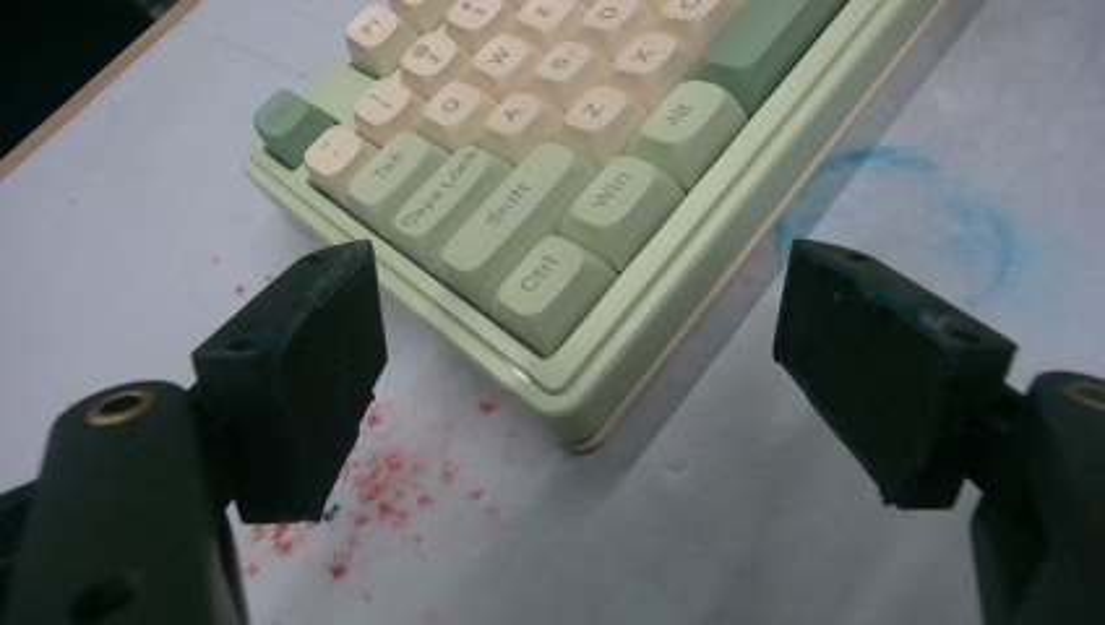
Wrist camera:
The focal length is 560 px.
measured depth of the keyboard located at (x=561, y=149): 12.6 centimeters
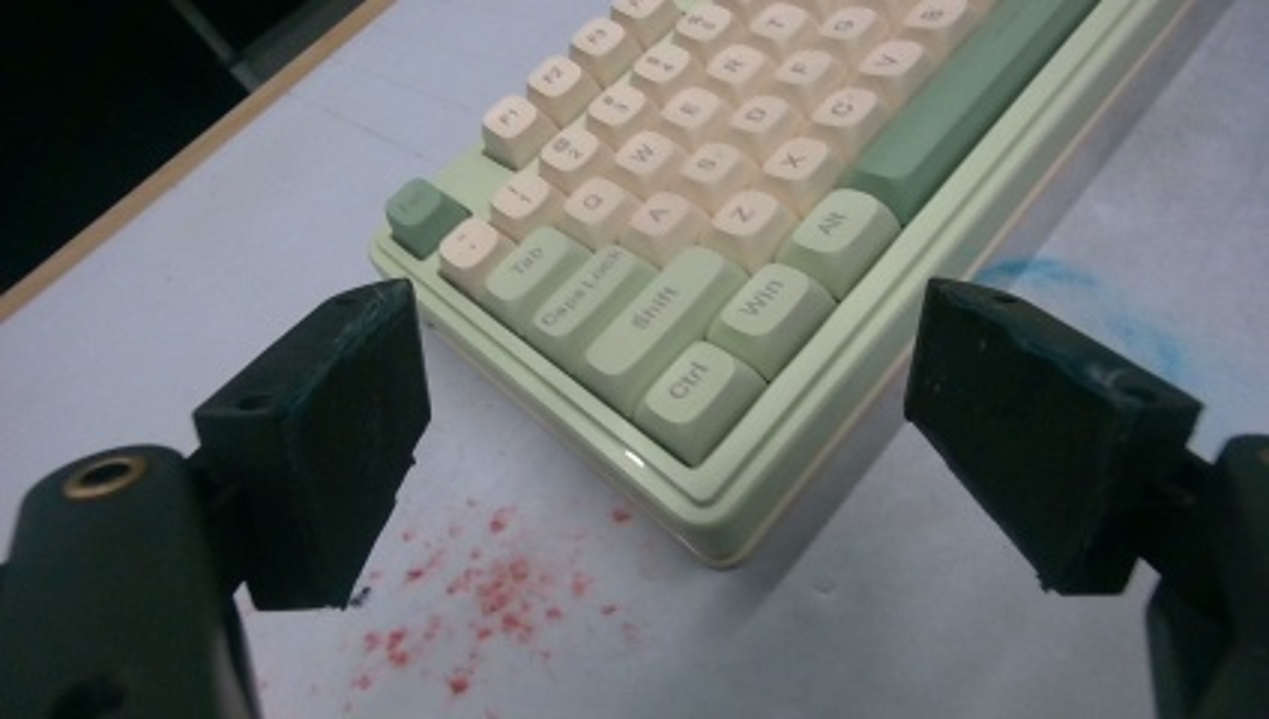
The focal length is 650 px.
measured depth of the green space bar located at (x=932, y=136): 14.2 centimeters
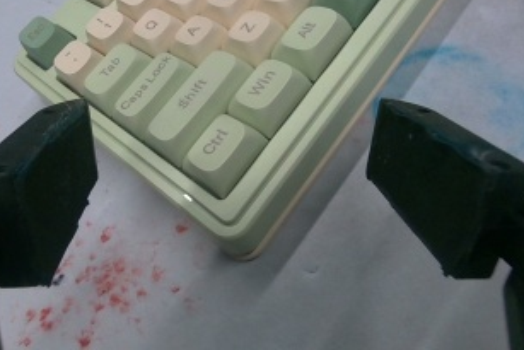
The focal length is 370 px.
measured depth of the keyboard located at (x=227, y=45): 12.8 centimeters
